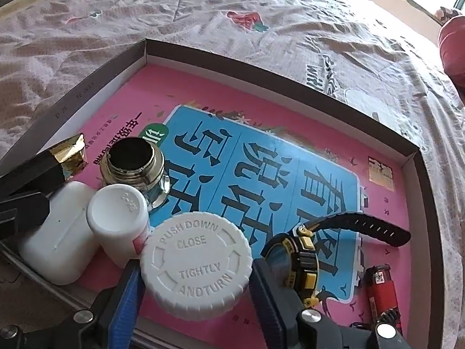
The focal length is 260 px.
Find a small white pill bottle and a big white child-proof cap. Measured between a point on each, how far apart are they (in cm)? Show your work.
Small white pill bottle: pixel (117, 220), depth ≈ 10.3 cm
Big white child-proof cap: pixel (196, 266), depth ≈ 10.7 cm
Gap across the image ≈ 3.7 cm
Depth gap = 10.7 - 10.3 = 0.4 cm
Distance = √(gap across the image² + depth gap²) = √(3.7² + 0.4²) = 3.7 cm
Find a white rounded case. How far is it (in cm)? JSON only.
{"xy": [59, 232], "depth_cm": 12.2}
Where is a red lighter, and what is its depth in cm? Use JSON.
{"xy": [384, 290], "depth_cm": 13.1}
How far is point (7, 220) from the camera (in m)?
0.09
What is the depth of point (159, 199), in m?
0.16
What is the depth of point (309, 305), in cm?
10.0
